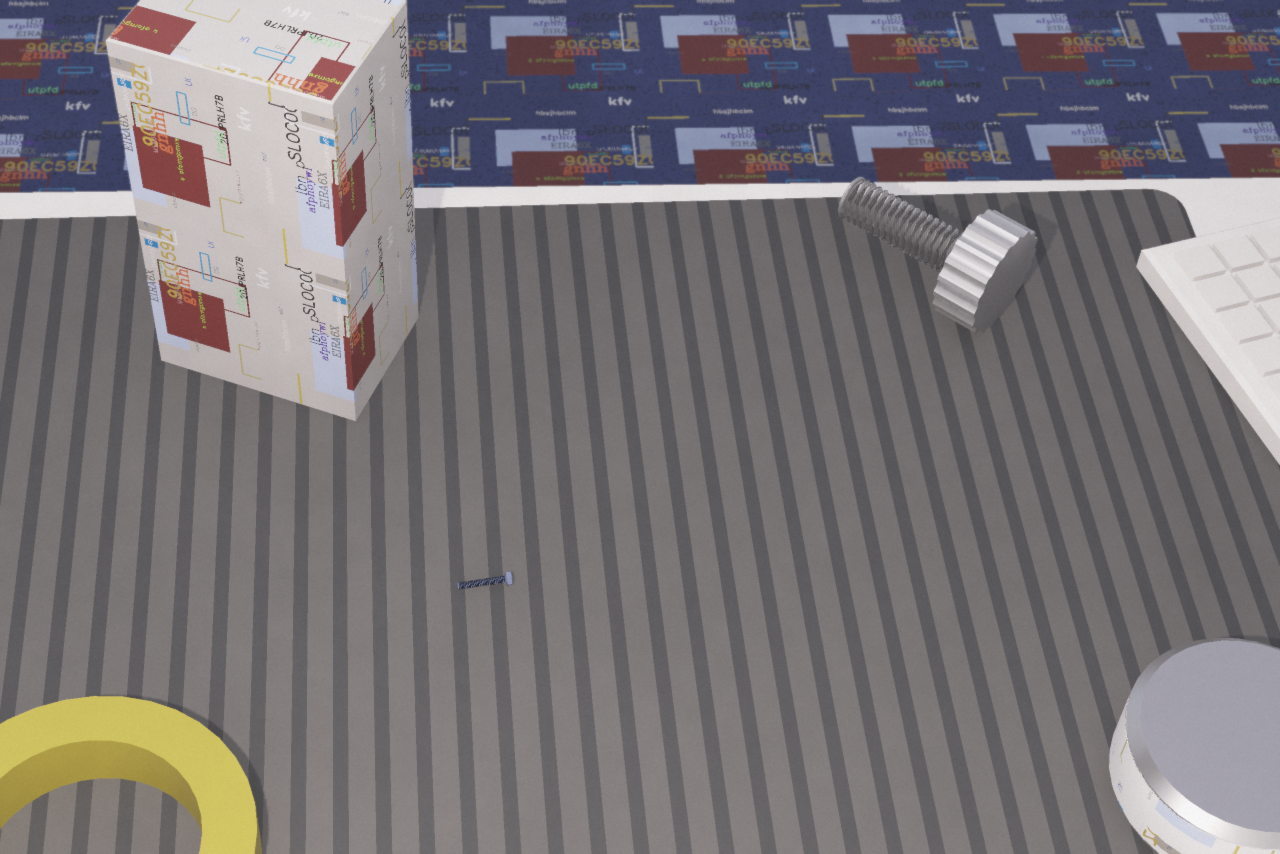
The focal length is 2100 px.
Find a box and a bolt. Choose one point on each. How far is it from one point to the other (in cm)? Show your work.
Box: pixel (273, 188), depth: about 75.1 cm
Bolt: pixel (486, 581), depth: about 78.2 cm
Gap in the image plane: about 16.0 cm
Depth gap = 78.2 - 75.1 = 3.1 cm
Straight-line distance = sqrt(gap in the image plane^2 + depth gap^2) = sqrt(16.0^2 + 3.1^2) = 16.3 cm
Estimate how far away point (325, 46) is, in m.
0.73
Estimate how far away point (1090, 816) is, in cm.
73.3
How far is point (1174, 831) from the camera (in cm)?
70.6
